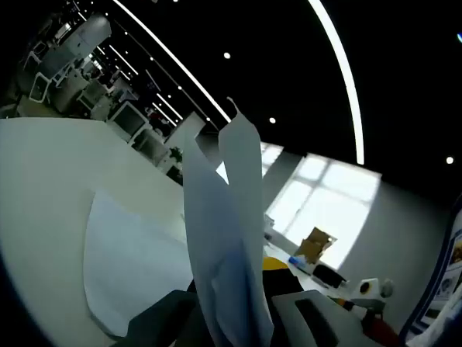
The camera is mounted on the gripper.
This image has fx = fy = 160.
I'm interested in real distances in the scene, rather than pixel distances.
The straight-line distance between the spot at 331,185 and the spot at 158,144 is 2.99 m.
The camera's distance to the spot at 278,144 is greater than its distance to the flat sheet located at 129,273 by 3.93 m.
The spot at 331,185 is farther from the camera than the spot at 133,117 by 0.89 m.
